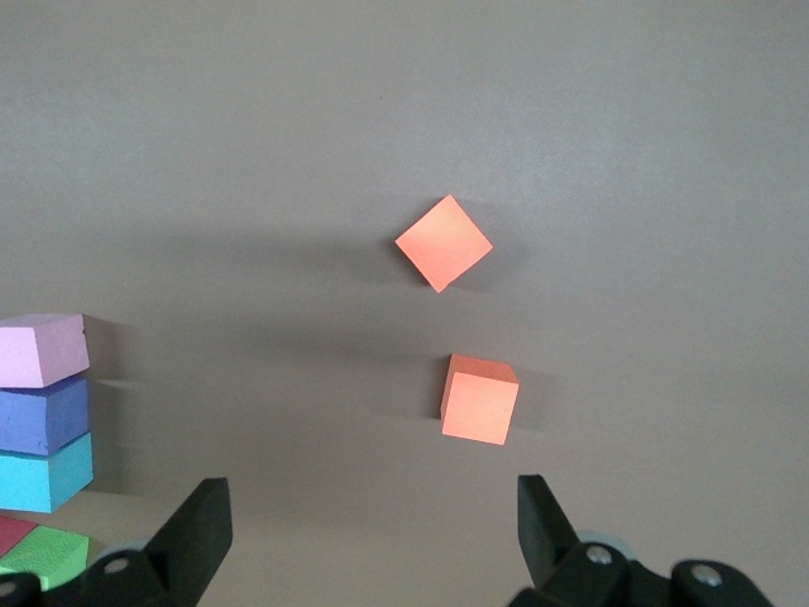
Operator: Along the gripper's forward direction, how far do the fingertips have left to the orange cube seen at <482, 386>? Answer in a sentence.
Robot: The orange cube seen at <482, 386> lies ahead of the gripper tips, along the gripper axis, by 273 millimetres.
Operator: Gripper needs to go left or right to reach the pink block seen at <43, 347>? Answer in a sentence.
Robot: To line up with the pink block seen at <43, 347>, the gripper must shift left.
Operator: sideways offset the orange cube seen at <482, 386> vs gripper
Answer in a sentence.
Robot: Laterally, the orange cube seen at <482, 386> lies away from the gripper tips by 81 millimetres right.
